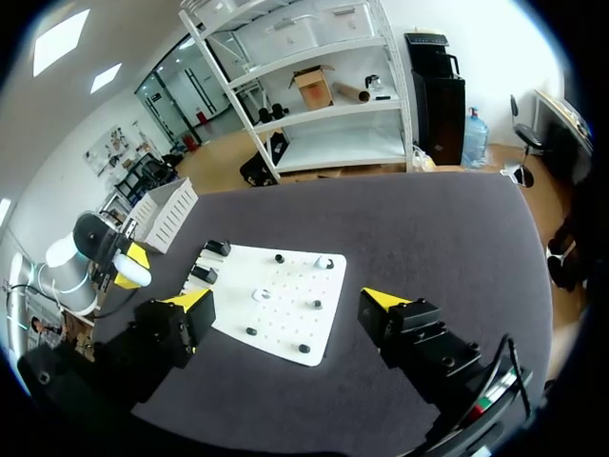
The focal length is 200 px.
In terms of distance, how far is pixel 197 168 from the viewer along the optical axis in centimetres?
302.4

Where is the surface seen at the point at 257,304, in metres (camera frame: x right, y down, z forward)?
(-0.052, 0.122, 0.278)

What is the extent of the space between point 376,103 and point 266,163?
1014 mm

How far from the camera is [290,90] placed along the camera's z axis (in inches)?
57.10

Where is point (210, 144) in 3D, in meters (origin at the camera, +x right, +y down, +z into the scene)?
(-1.675, -1.593, 3.668)

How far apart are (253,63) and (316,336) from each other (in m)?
1.895

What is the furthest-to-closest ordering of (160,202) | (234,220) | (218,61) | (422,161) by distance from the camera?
(218,61) > (422,161) > (160,202) > (234,220)

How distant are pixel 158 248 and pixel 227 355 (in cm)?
36.2

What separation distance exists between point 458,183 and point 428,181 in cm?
6.4

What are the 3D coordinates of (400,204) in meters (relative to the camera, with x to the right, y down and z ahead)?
(0.180, -0.030, 0.304)

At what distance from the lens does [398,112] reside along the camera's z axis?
1.371 metres

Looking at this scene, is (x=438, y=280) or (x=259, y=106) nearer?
(x=438, y=280)

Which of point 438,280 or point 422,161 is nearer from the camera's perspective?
point 438,280

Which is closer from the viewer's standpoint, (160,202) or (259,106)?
(160,202)

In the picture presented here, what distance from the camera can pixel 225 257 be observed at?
36.5 cm

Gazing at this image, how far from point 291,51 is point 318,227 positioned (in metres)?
1.579

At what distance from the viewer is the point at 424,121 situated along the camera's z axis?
1107 millimetres

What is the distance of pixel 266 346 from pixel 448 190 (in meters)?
0.385

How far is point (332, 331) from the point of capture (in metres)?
0.221

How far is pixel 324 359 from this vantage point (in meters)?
0.201

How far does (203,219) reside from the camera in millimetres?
498

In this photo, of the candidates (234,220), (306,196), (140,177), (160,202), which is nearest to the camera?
(306,196)

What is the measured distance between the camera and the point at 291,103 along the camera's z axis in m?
1.514
